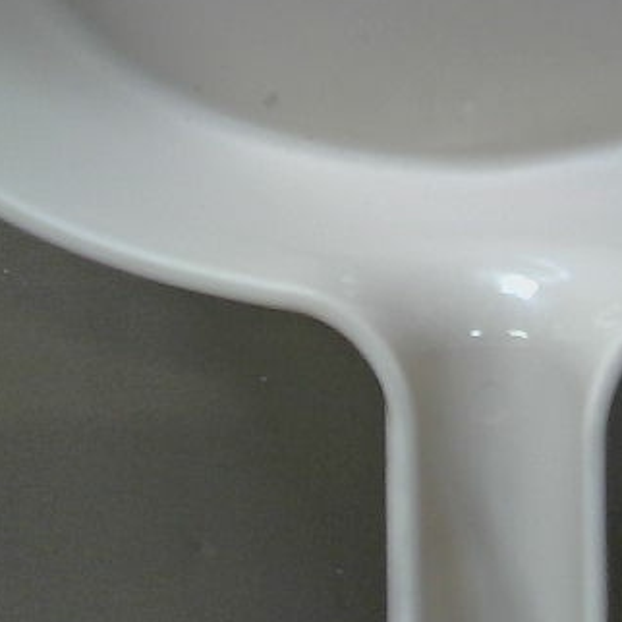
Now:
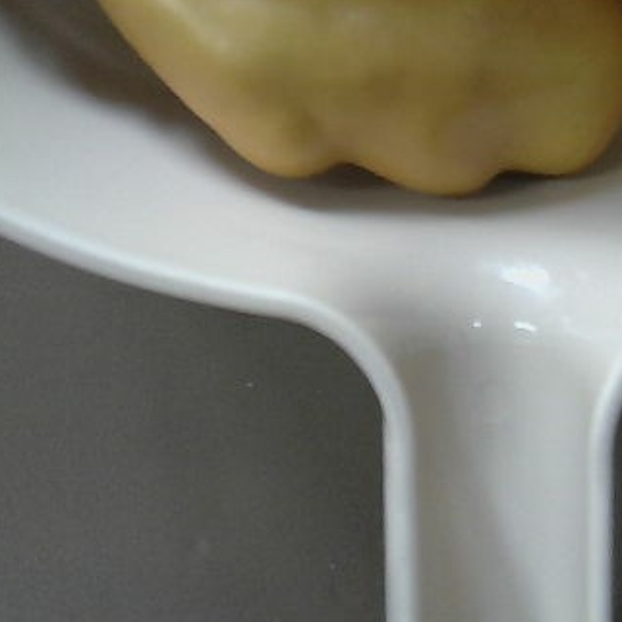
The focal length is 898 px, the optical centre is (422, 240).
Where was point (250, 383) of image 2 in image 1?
[260, 381]
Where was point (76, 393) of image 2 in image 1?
[85, 390]
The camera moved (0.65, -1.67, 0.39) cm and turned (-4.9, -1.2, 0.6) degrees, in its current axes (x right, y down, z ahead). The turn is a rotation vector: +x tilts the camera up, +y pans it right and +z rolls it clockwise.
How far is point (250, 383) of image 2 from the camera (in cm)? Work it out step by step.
Same point in image 1: (260, 381)
Lens distortion: small
With the camera's turn undone = (260, 381) rotated by (4.9, 1.2, -0.6) degrees = (282, 304)
Disparity in y = 304 - 383 = -79 px
Pixels from centre = 304 - 240 = 64 px
Depth = (focal length * move down - pixels from centre * move ahead) / disparity = (898 * (-1.67) - 64 * 0.39) / (-79) = (-1499.66 - 24.96) / (-79) = -1524.62 / (-79) = 19.3 cm
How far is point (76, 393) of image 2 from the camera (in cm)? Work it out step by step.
Same point in image 1: (85, 390)
Lens distortion: small
With the camera's turn undone = (85, 390) rotated by (4.9, 1.2, -0.6) degrees = (111, 315)
Disparity in y = 315 - 393 = -78 px
Pixels from centre = 315 - 240 = 75 px
Depth = (focal length * move down - pixels from centre * move ahead) / disparity = (898 * (-1.67) - 75 * 0.39) / (-78) = (-1499.66 - 29.25) / (-78) = -1528.91 / (-78) = 19.6 cm
